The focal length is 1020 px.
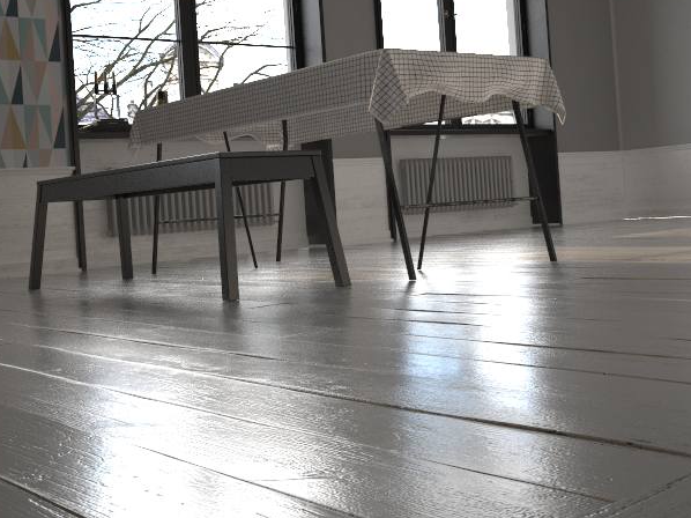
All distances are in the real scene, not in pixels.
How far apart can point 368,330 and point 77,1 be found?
127ft

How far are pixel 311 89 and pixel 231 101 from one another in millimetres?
563

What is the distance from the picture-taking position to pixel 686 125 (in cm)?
831

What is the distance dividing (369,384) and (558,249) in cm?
338

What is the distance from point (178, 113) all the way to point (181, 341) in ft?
8.26

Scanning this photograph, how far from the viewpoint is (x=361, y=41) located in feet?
23.4

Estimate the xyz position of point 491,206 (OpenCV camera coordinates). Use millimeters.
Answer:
(1176, -424, 8171)

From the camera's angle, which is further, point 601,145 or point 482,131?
point 601,145

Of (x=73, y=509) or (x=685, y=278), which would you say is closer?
(x=73, y=509)

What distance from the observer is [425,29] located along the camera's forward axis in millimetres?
48607

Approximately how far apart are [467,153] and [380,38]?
139 cm

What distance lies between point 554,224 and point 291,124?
3.72 meters

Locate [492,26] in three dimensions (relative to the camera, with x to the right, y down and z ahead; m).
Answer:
(7.53, -11.90, 51.35)

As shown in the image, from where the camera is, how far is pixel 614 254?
158 inches

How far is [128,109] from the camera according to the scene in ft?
129

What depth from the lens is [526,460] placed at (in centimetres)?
101

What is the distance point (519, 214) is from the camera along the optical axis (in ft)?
27.9

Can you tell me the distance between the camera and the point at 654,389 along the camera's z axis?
1.32m

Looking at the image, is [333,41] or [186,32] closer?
[186,32]

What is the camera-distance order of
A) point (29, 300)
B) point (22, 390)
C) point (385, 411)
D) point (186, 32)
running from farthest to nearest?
point (186, 32), point (29, 300), point (22, 390), point (385, 411)

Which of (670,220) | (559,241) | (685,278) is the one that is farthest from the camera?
(670,220)

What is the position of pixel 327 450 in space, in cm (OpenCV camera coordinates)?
(-2, 20, 112)

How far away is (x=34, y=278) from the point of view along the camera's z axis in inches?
174
